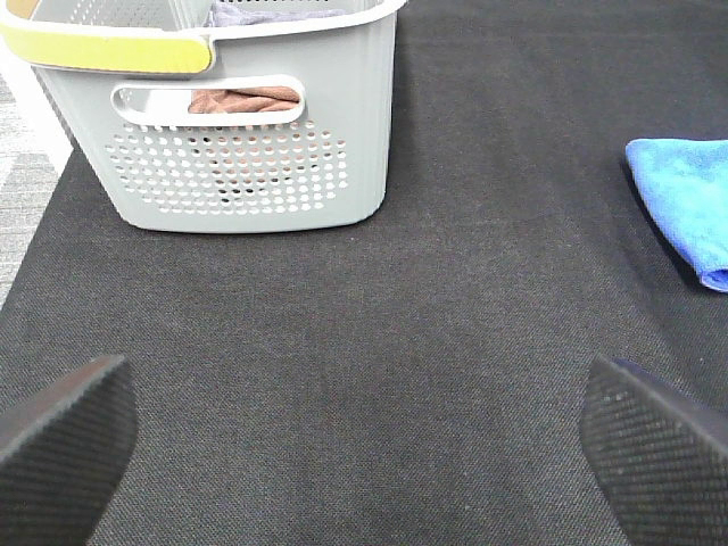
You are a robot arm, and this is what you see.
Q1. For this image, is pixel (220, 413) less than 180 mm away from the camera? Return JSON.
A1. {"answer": false}

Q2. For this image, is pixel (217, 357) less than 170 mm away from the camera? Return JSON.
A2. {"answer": false}

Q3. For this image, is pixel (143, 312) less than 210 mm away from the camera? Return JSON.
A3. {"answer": false}

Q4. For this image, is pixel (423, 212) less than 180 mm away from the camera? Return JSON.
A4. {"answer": false}

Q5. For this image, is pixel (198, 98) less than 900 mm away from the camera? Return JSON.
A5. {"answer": true}

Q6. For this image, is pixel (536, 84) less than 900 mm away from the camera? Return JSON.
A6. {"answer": true}

